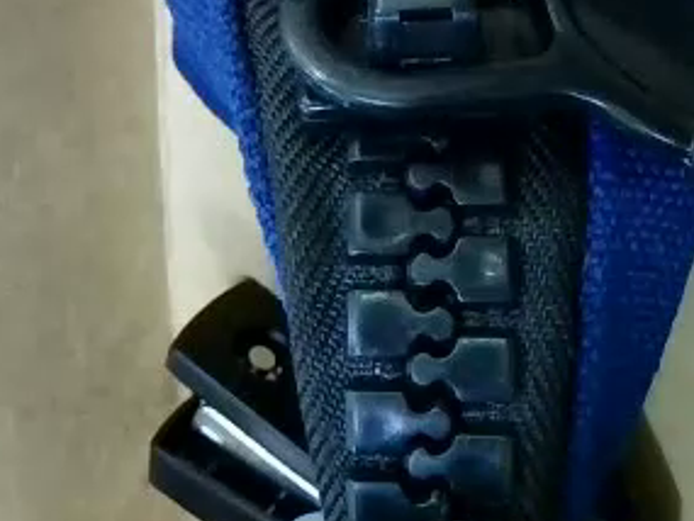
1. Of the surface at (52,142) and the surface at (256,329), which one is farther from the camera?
surface at (256,329)
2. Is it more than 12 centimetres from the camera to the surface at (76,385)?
Yes
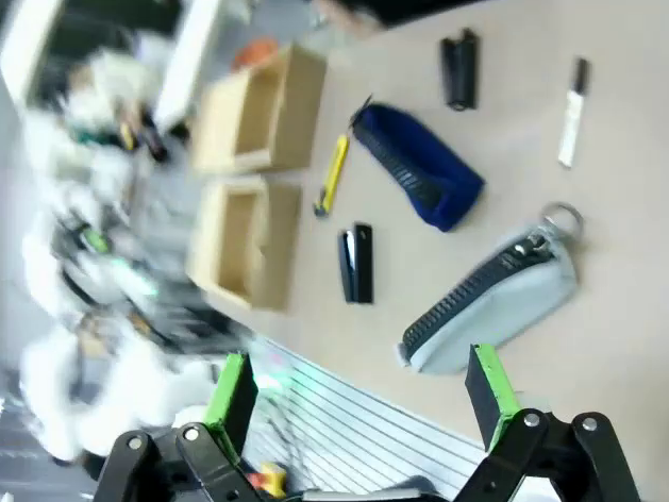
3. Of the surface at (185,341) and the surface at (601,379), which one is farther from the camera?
surface at (185,341)
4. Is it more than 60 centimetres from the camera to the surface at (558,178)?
No
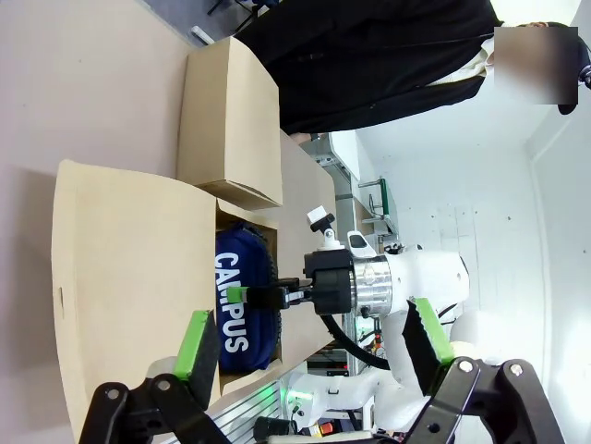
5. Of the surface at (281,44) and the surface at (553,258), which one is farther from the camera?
surface at (553,258)
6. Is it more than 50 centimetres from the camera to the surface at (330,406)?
Yes
